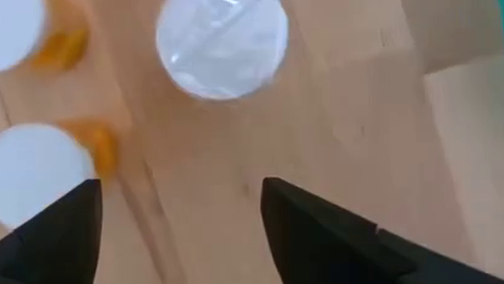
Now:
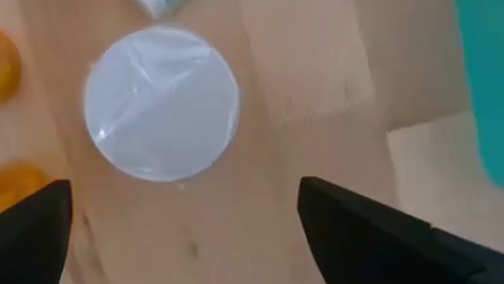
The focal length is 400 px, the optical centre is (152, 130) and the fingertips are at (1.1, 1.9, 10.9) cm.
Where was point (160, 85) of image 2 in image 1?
[223, 15]
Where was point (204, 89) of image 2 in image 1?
[261, 16]
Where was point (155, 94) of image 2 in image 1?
[219, 23]
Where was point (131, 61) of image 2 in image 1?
out of view
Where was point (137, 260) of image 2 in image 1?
[195, 204]
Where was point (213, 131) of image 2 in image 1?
[268, 51]
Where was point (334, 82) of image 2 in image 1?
[371, 30]
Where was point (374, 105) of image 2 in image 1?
[412, 50]
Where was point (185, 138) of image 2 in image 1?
[244, 59]
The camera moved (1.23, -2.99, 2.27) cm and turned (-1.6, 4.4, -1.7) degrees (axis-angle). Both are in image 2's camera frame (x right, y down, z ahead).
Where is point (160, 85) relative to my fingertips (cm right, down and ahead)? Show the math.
Match in image 1: (223, 15)
Lens distortion: small
With the camera's turn undone = (223, 15) rotated by (1.6, -4.4, 1.7) degrees = (196, 6)
Parallax in y = 6 - 85 = -79 px
Pixels from centre = 6 - 130 = -124 px
Depth = (focal length · move down - pixels from centre · move ahead) / parallax = (400 · (-2.99) - (-124) · 2.27) / (-79) = (-1196 - (-281.48)) / (-79) = -914.52 / (-79) = 11.6 cm
Right of the camera = (x - centre x) · depth / focal length = (160 - 152) · 11.6 / 400 = 0.2 cm
Down from the camera = (y - centre y) · depth / focal length = (85 - 130) · 11.6 / 400 = -1.3 cm
From the fingertips = (right, down, depth) - fingertips = (0.2, -1.3, 11.6) - (1.1, 1.9, 10.9) = (-0.9, -3.2, 0.7) cm
Between the fingers? no
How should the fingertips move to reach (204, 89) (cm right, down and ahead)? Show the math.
Match in image 1: (261, 16)
Lens distortion: small
With the camera's turn undone = (261, 16) rotated by (1.6, -4.4, 1.7) degrees = (233, 9)
Parallax in y = 9 - 89 = -80 px
Pixels from centre = 9 - 130 = -121 px
Depth = (focal length · move down - pixels from centre · move ahead) / parallax = (400 · (-2.99) - (-121) · 2.27) / (-80) = (-1196 - (-274.67)) / (-80) = -921.33 / (-80) = 11.5 cm
Right of the camera = (x - centre x) · depth / focal length = (204 - 152) · 11.5 / 400 = 1.5 cm
Down from the camera = (y - centre y) · depth / focal length = (89 - 130) · 11.5 / 400 = -1.2 cm
From the fingertips = (right, down, depth) - fingertips = (1.5, -1.2, 11.5) - (1.1, 1.9, 10.9) = (0.4, -3.1, 0.6) cm
Between the fingers? no
